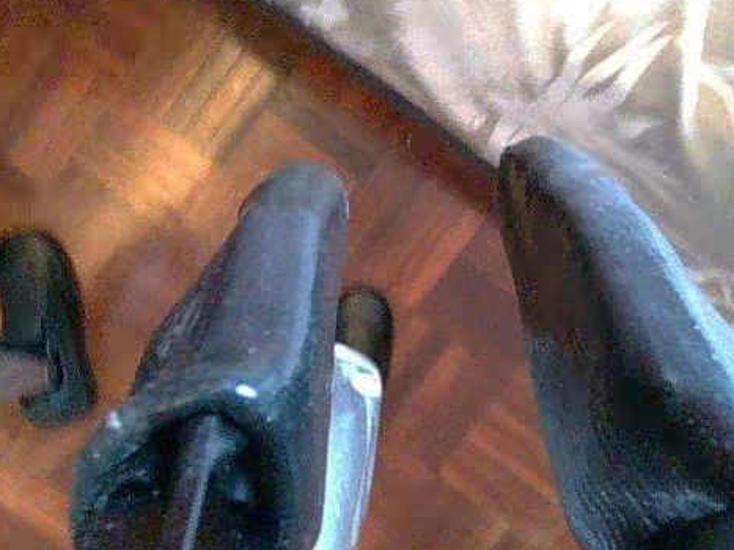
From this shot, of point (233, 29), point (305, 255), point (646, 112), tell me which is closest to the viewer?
point (305, 255)

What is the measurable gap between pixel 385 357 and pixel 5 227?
41.4cm

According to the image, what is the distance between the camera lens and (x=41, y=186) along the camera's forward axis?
665 mm

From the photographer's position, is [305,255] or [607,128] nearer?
[305,255]

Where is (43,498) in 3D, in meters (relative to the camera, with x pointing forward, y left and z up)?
(0.703, 0.343, -0.237)

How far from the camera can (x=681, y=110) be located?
252 millimetres

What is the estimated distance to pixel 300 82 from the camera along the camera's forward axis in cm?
64.4

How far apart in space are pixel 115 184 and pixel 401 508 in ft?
1.51

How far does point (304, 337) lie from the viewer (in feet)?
0.21

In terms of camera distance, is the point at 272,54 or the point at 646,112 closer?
the point at 646,112

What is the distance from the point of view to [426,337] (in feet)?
2.22

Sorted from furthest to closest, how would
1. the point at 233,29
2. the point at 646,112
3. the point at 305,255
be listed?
1. the point at 233,29
2. the point at 646,112
3. the point at 305,255

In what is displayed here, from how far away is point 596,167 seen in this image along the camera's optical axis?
0.08 metres

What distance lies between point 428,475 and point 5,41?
62.9 centimetres

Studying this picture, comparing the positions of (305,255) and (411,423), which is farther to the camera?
(411,423)

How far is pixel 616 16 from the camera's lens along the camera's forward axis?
23.9 centimetres

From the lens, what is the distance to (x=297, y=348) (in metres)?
0.06

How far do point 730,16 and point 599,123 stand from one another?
7.1cm

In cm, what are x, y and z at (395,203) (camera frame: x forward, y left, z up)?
(65.8, -2.9, 7.5)

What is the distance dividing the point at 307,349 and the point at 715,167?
263 millimetres

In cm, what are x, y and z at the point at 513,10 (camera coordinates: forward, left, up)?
(25.7, -6.1, 11.2)

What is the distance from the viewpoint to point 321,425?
70 mm

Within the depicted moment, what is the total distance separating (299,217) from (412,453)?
652 millimetres
